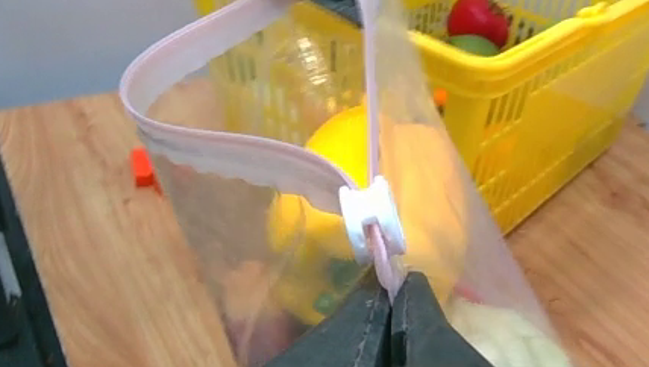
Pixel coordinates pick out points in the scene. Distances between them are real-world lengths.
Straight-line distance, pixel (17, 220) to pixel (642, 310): 56.5 centimetres.
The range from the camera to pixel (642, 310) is 54.2 centimetres.
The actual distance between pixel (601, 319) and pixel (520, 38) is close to 40.7 centimetres.
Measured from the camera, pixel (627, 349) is 50.5 centimetres away.
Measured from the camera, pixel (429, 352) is 9.1 centimetres away.
